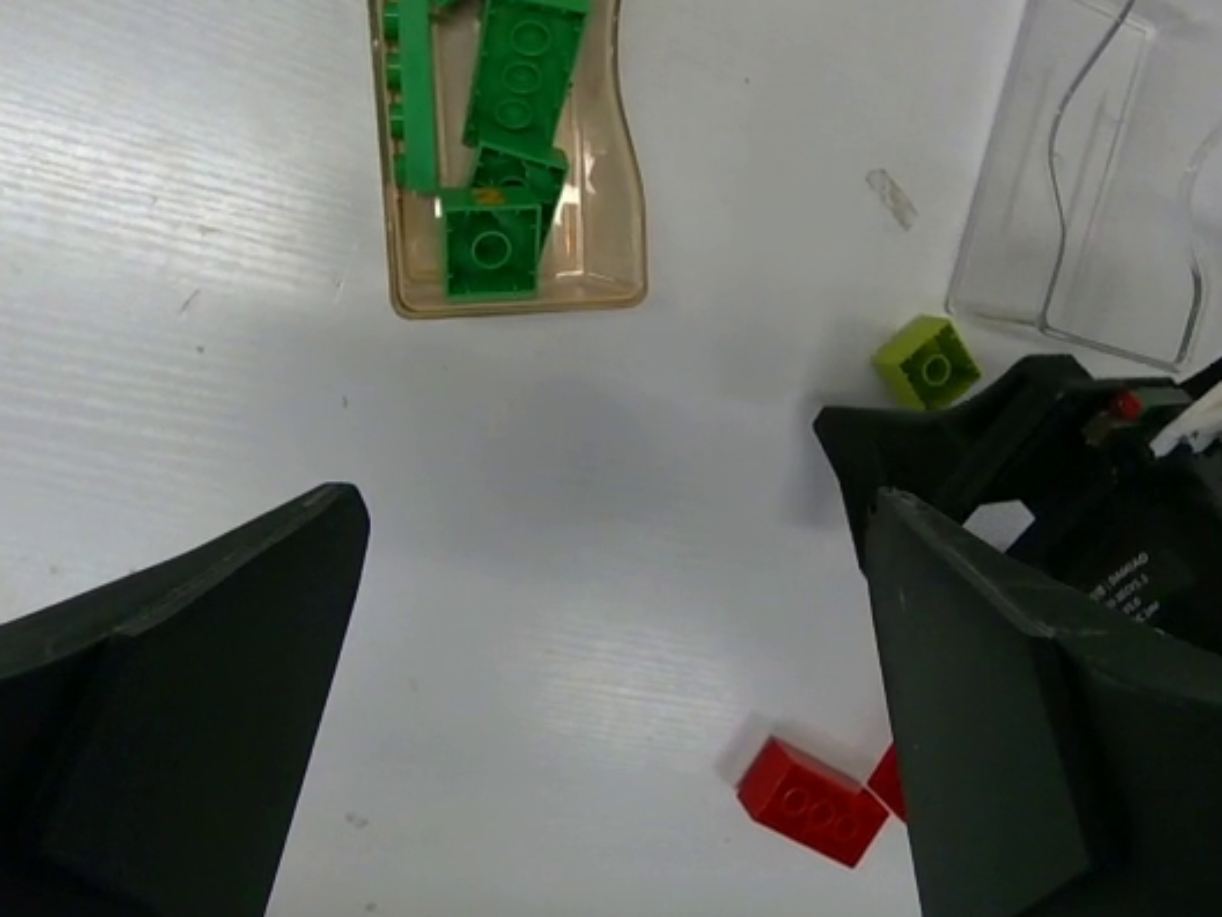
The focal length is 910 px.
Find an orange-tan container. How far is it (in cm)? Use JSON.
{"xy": [598, 239], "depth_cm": 35.1}
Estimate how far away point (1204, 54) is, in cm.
42.2
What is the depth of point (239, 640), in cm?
10.7
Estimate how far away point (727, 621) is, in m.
0.398
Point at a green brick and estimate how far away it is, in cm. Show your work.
Position in the image: (926, 367)
Edge pixels: (892, 389), (962, 342)
Apparent size = √((962 − 892)² + (389 − 342)²) = 84 px
Actual size ≈ 3.7 cm
Distance = focal length × actual size ÷ apparent size = 910 × 3.7 ÷ 84 = 40.1 cm
